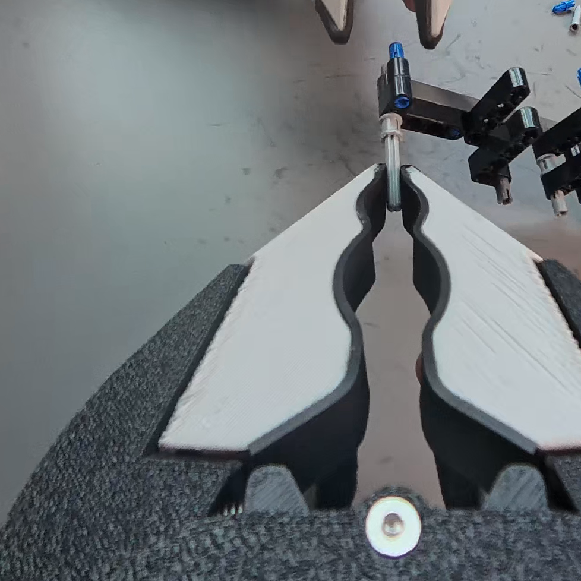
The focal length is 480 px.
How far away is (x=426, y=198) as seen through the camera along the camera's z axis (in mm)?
111

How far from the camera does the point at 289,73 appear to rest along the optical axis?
0.776ft

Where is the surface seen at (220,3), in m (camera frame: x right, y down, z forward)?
(-0.037, -0.159, 0.259)

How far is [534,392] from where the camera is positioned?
0.220 ft

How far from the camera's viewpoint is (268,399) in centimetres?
7.5

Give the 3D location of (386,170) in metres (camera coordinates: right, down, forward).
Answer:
(0.029, -0.036, 0.135)

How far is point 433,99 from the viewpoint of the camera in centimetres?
14.7

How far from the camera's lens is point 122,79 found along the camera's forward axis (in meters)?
0.24

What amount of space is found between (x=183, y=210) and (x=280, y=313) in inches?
5.16

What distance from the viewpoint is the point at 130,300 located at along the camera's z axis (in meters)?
0.19

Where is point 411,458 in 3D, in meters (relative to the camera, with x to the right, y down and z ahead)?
(0.042, 0.055, 0.165)

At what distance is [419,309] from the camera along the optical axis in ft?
0.61

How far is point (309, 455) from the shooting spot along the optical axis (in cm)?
7.4
